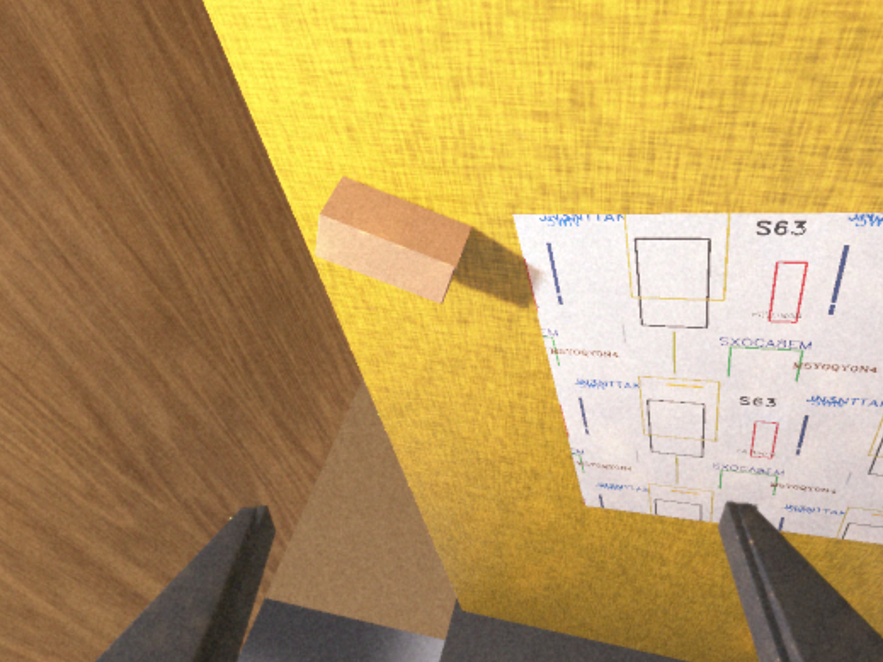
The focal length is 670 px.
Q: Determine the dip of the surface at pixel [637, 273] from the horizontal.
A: about 0°
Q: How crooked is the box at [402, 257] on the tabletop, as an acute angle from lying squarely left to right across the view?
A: about 13°
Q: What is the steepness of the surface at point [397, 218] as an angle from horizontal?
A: about 90°
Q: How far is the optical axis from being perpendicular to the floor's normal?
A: about 36°
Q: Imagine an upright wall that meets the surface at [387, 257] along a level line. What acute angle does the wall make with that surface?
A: about 90°
